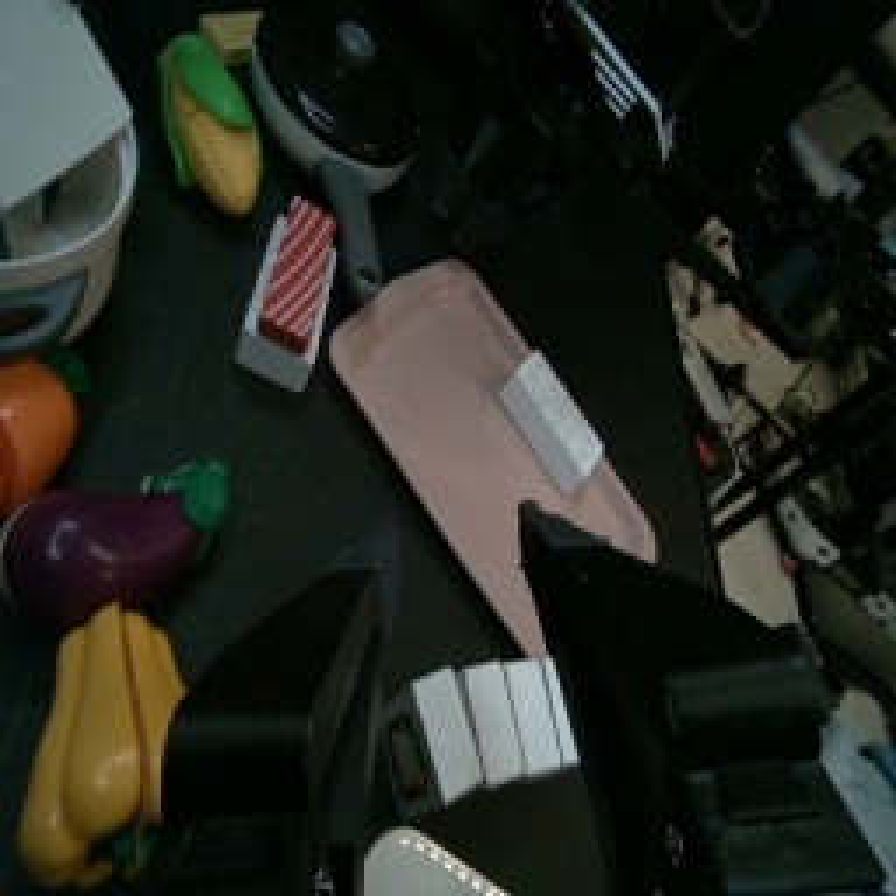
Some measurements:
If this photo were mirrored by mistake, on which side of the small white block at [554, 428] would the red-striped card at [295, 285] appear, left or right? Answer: right
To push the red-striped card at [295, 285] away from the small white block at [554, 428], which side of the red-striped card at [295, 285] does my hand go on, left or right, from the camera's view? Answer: right
